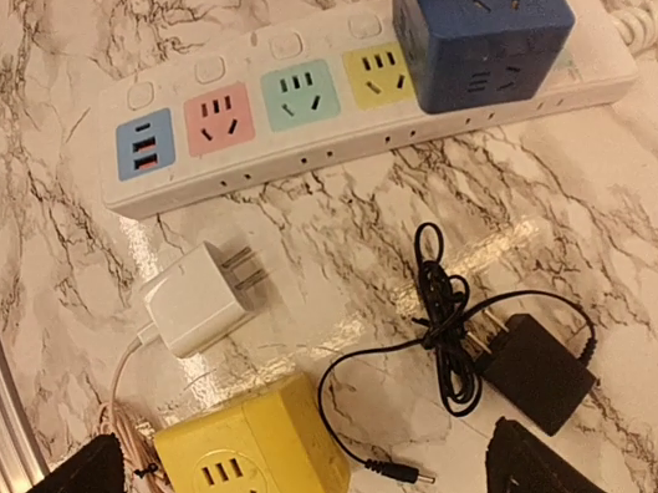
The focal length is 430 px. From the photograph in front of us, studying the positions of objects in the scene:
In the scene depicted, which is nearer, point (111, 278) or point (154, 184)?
point (154, 184)

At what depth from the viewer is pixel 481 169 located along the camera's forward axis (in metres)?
0.21

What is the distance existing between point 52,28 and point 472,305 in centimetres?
36.7

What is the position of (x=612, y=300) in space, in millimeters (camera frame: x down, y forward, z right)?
(28, 193, 150)

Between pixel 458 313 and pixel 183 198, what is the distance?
0.15m

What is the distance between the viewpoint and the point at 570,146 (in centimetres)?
20.8

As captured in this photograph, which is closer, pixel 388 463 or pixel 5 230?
pixel 388 463

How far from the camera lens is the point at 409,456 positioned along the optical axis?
19.3 cm

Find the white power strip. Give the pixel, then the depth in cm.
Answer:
(281, 148), 19.4 cm

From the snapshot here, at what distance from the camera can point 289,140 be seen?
0.19m

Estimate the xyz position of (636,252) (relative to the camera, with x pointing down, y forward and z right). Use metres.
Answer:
(0.003, 0.195, 0.168)

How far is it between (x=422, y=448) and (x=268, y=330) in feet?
0.32

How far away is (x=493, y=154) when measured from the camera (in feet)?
0.70

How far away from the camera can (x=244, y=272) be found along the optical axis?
0.22 metres

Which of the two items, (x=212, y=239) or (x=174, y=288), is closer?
(x=174, y=288)

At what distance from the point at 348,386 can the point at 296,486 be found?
0.07 m

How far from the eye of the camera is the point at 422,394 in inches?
7.79

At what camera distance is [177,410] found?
0.687 feet
